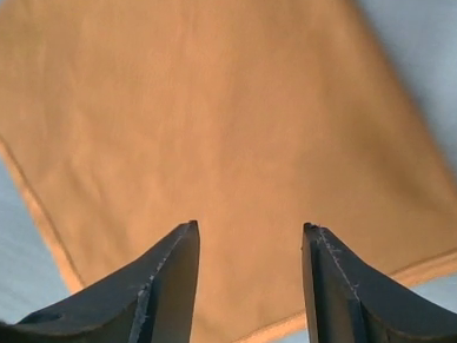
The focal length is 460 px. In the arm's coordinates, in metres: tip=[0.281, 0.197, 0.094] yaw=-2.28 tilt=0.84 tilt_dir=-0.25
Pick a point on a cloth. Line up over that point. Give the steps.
Cloth: at (183, 65)
Where the gripper would land: (327, 197)
Error right in the picture ≈ -0.078 m
Error up in the picture ≈ 0.063 m
Picture right, in the arm's axes = (cos(yaw), sin(yaw)) = (cos(-2.28), sin(-2.28)) = (-0.651, -0.759)
Picture up, in the arm's axes = (-sin(yaw), cos(yaw)) = (0.759, -0.651)
Move = error right × picture right + error up × picture up = -0.078 × (-0.651, -0.759) + 0.063 × (0.759, -0.651) = (0.099, 0.018) m
Target = tip + move = (0.281, 0.197) + (0.099, 0.018) = (0.380, 0.215) m
Distance to move = √(0.099² + 0.018²) = 0.101 m
Lined up to begin with (within 0.02 m)? 0.101 ≥ 0.02, so no
